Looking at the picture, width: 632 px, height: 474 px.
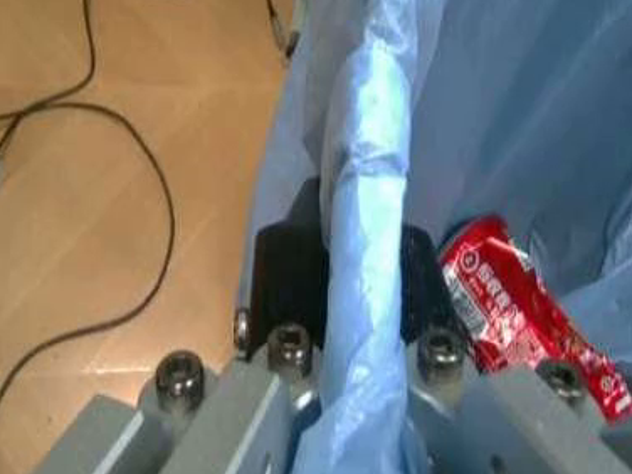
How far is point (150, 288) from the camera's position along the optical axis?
906 mm

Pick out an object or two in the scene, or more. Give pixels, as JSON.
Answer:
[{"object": "crushed red can", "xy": [528, 318]}, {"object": "blue-grey bag", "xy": [594, 7]}]

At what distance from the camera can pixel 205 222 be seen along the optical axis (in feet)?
3.13

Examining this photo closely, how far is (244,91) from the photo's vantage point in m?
1.04

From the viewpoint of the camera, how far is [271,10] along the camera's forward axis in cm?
110.1

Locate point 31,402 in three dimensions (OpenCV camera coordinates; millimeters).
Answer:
(-435, 190, 823)

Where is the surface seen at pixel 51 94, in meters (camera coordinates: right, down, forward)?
(-0.480, -0.194, 0.965)

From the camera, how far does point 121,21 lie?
103.2 centimetres

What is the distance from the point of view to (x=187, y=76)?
1025 millimetres

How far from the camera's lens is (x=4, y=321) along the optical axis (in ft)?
2.78

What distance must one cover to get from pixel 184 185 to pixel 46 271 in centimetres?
25.1

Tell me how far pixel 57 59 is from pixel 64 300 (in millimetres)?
350

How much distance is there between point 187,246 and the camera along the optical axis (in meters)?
0.94
